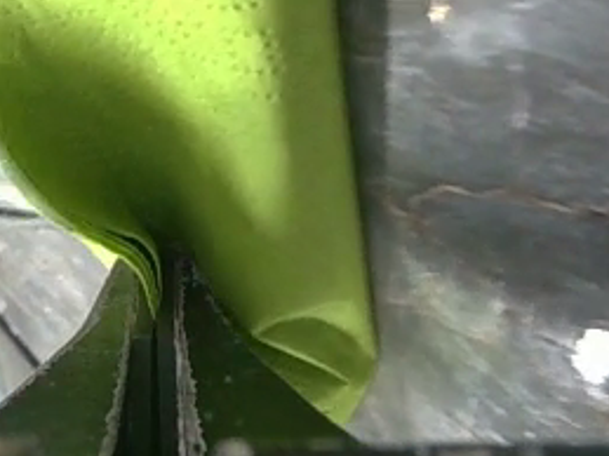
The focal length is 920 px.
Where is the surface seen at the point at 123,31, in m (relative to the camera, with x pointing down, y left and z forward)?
(-0.023, 0.021, 0.103)

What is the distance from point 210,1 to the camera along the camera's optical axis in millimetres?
96

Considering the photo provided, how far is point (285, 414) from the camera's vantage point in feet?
0.28

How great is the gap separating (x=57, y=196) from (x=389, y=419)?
0.215 ft

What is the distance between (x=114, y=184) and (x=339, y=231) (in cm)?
3.1

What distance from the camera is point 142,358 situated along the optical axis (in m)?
0.10

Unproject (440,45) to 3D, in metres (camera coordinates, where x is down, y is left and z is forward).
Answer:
(-0.018, -0.013, 0.094)

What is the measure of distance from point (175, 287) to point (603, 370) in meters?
0.05

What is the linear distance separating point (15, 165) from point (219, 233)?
0.097 ft

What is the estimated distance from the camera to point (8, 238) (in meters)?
0.30

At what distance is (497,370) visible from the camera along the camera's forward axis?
0.12 metres

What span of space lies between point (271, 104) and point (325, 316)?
36mm

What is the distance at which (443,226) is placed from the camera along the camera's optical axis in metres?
0.11

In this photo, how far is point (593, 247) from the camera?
0.311ft

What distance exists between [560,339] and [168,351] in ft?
0.14

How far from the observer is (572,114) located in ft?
0.28

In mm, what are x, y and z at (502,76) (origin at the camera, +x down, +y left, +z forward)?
(-15, -19, 90)

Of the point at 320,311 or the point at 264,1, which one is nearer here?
the point at 264,1

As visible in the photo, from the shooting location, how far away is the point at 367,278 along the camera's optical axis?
13.0cm

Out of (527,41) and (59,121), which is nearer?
(527,41)
